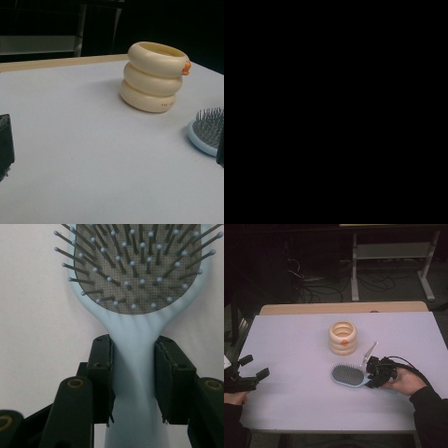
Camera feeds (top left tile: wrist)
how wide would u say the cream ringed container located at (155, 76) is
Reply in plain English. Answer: roughly 97 mm
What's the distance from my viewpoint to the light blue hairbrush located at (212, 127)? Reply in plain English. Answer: 311 mm or so.
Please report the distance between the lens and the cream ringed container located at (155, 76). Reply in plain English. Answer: 328 mm from the camera.
